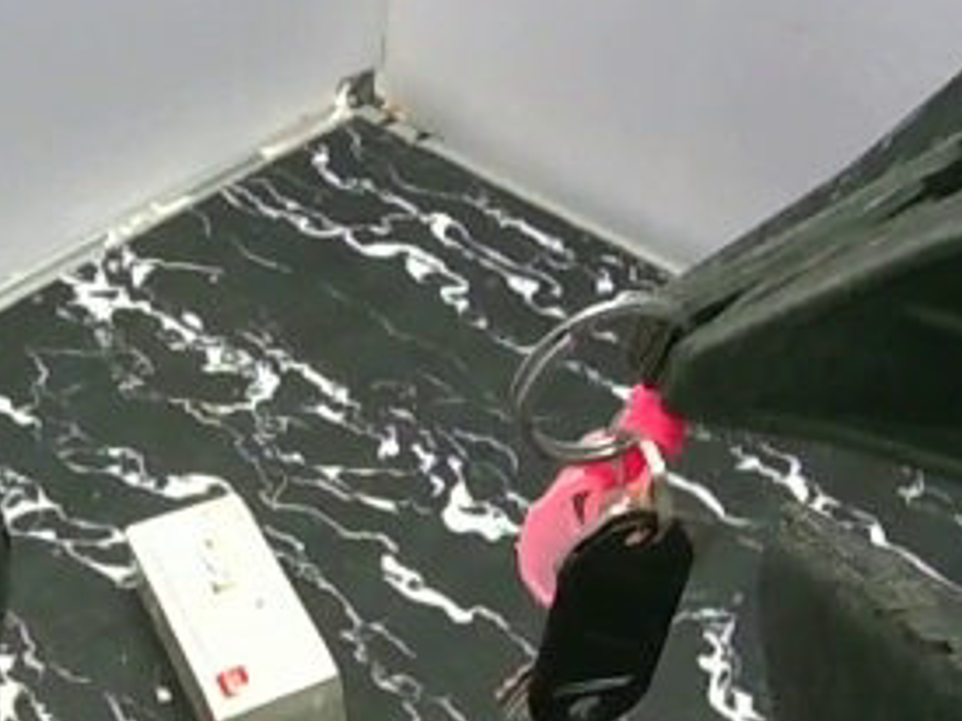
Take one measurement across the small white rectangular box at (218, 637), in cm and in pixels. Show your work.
Actual size ~ 5.6 cm
Edges: (173, 657), (298, 603)
Apparent size = sqrt((298 - 173)**2 + (657 - 603)**2) = 136 px
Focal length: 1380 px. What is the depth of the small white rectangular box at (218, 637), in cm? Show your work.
Depth = focal length * actual size / apparent size = 1380 * 5.6 / 136 = 56.8 cm
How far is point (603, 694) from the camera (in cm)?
22.1
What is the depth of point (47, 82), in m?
0.761
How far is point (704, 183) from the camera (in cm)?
83.3
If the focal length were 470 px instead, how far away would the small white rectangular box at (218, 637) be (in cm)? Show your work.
Depth = focal length * actual size / apparent size = 470 * 5.6 / 136 = 19.4 cm
